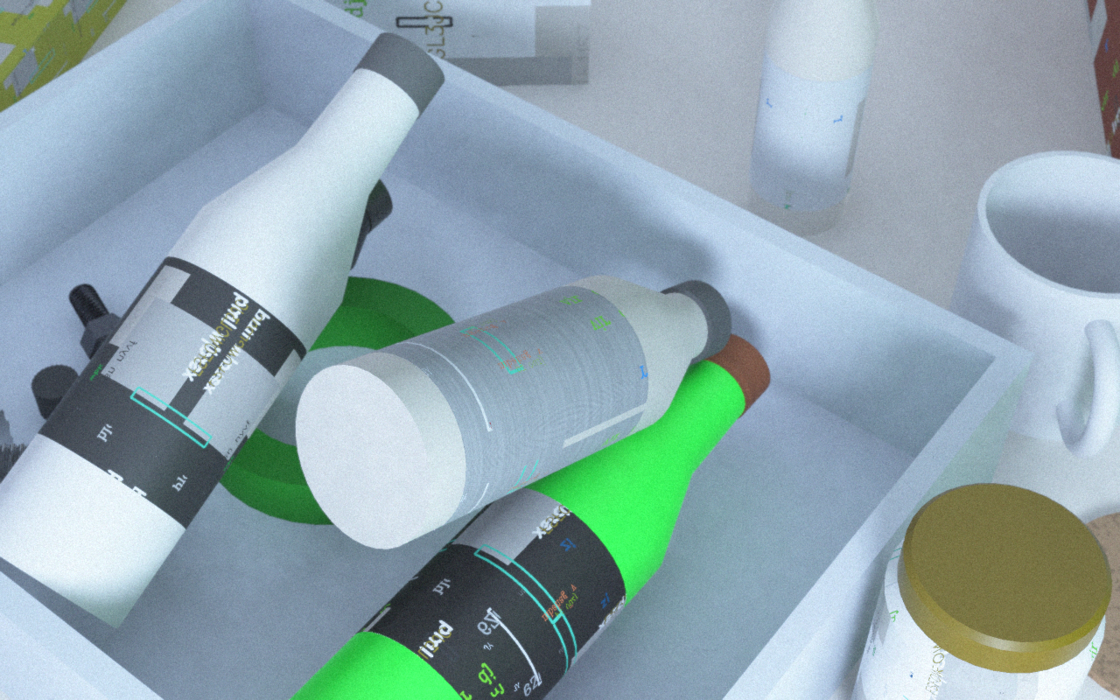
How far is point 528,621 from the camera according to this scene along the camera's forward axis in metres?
0.520

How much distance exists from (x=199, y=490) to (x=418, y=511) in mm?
112

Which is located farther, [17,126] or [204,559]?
[17,126]

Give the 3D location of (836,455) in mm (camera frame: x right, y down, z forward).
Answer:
(110, 42, 637)

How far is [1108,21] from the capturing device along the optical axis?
0.795m

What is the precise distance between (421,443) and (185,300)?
0.127 meters

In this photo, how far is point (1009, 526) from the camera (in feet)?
1.551

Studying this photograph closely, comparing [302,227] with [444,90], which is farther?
[444,90]

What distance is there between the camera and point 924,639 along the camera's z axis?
46.5 cm

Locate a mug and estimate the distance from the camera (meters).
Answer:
(1039, 314), 0.603 meters

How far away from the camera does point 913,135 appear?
0.778m

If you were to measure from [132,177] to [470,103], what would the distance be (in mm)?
167

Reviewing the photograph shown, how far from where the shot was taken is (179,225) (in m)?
0.725

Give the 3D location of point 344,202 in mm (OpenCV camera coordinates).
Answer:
(-77, -53, 571)

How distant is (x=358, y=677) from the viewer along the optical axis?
49.8 centimetres

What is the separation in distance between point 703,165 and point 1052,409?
0.692 ft

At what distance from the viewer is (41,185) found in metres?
0.689

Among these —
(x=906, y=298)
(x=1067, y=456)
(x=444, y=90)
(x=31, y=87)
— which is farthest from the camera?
(x=31, y=87)
